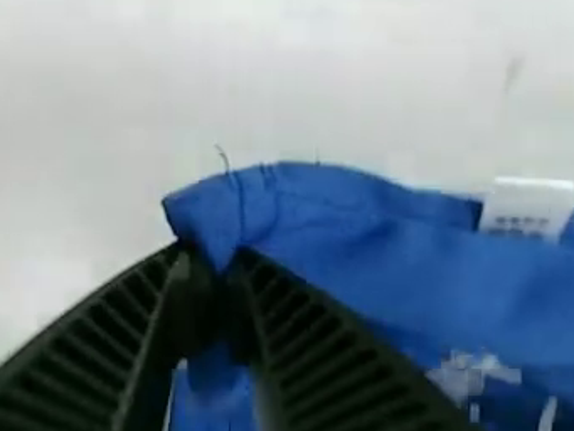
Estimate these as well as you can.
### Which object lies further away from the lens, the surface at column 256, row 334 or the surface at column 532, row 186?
The surface at column 532, row 186 is further.

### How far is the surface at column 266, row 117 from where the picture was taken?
Roughly 265 millimetres.

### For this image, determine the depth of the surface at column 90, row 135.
About 263 millimetres.

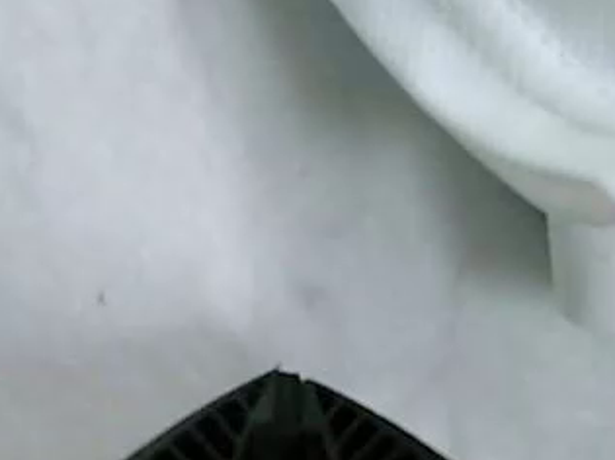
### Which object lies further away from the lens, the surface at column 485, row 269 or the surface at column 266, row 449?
The surface at column 485, row 269 is further.

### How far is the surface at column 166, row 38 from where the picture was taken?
Roughly 156 millimetres.

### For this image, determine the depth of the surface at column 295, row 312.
About 147 millimetres.

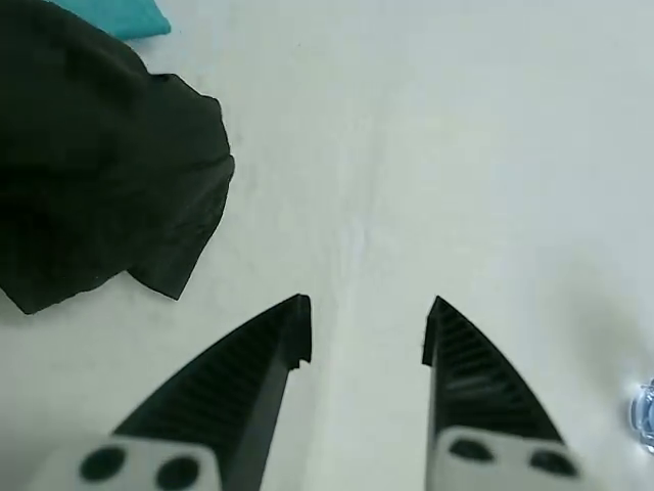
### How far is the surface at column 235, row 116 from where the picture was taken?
Roughly 317 millimetres.

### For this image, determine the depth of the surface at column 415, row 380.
About 315 millimetres.

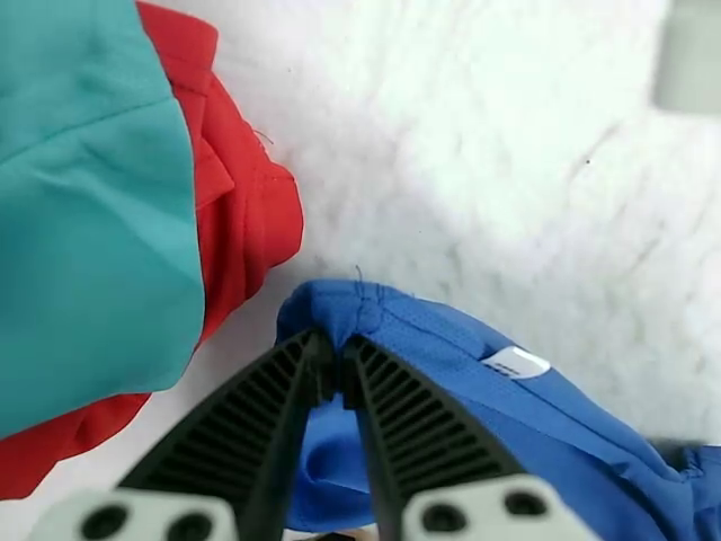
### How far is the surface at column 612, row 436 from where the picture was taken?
Roughly 214 millimetres.

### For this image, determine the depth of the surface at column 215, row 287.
About 175 millimetres.

